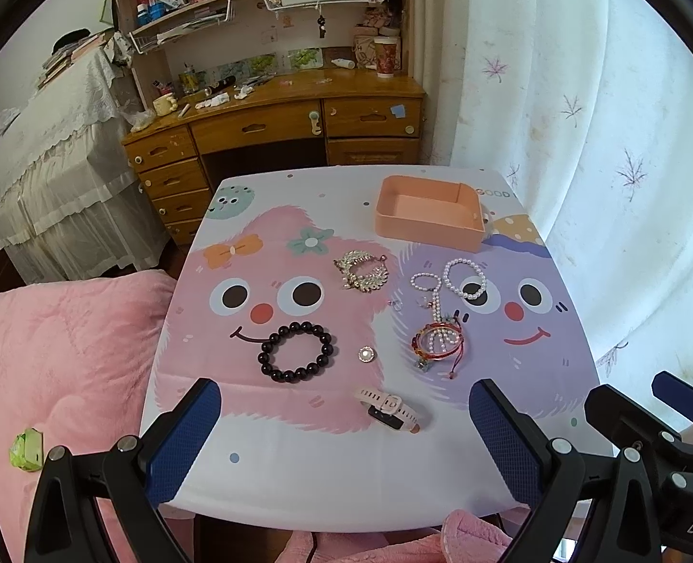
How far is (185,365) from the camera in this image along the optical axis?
35.8 cm

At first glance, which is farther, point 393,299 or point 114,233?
point 114,233

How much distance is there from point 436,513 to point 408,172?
616mm

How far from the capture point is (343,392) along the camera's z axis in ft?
1.093

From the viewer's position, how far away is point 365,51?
991 millimetres

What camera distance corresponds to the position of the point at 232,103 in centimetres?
85.4

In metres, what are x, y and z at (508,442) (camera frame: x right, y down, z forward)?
(0.053, 0.050, 0.074)

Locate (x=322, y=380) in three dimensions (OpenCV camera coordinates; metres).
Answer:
(-0.029, 0.120, 0.344)

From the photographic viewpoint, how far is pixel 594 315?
33.3cm

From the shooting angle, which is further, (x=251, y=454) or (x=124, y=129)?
(x=124, y=129)

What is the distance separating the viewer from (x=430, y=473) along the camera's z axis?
267 mm

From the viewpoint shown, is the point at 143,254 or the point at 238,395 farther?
the point at 143,254

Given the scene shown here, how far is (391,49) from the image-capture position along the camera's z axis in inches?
33.27

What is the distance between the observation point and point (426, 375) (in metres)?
0.340

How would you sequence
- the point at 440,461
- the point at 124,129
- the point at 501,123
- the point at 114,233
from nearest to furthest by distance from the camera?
the point at 440,461
the point at 501,123
the point at 124,129
the point at 114,233

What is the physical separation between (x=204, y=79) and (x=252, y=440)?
1618mm

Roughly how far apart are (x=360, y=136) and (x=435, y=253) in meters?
0.695

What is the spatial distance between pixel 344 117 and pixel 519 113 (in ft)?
1.962

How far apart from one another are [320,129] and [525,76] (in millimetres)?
697

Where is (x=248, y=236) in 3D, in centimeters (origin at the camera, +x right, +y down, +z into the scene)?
(-17.4, -8.2, 50.6)

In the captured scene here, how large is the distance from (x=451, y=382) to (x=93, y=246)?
1712 mm

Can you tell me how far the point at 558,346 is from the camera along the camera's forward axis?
13.57 inches

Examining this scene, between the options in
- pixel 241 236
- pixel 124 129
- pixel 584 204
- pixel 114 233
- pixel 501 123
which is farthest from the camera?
pixel 114 233
